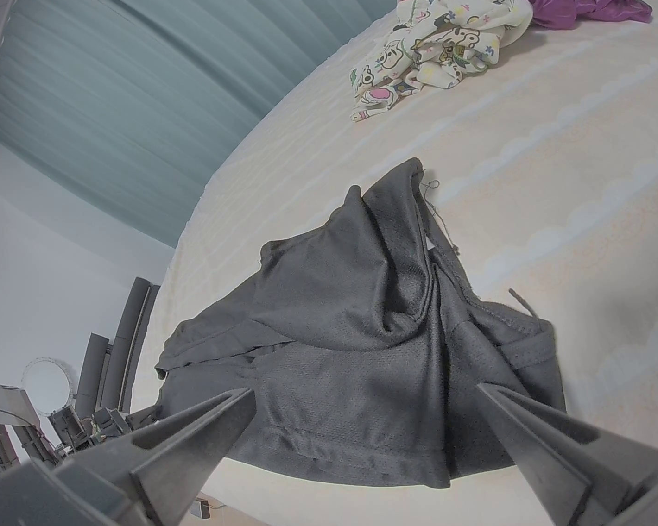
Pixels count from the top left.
- Please report the distance between the lens and point (178, 171). Use mm. Number only.
= 1711
- What depth would a depth sensor at the camera report for point (155, 224)? Use mm. Number only.
= 2108
- Which is nearer in depth, point (275, 130) or point (370, 422)?
= point (370, 422)
